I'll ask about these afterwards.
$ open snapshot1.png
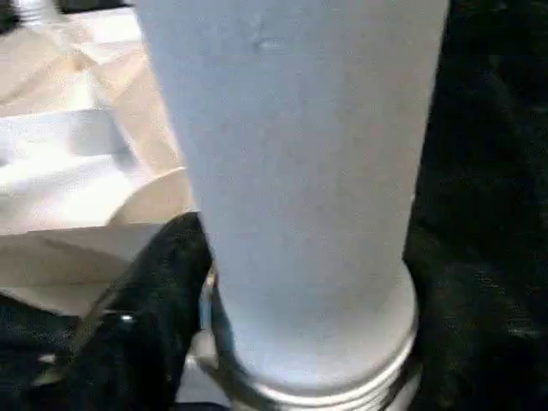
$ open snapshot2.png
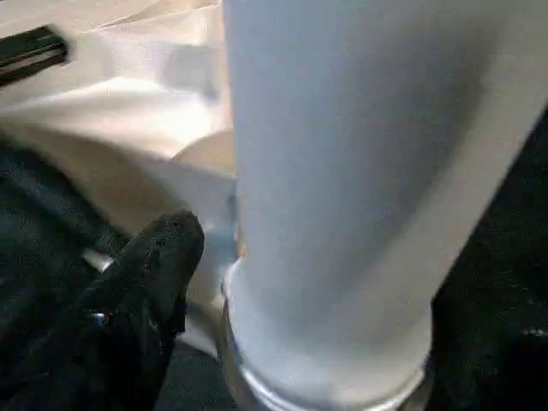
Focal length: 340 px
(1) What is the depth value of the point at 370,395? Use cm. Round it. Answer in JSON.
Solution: {"result_cm": 8}
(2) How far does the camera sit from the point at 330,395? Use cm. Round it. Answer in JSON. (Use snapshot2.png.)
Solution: {"result_cm": 8}
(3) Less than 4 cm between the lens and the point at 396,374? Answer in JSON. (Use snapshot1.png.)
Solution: {"result": false}
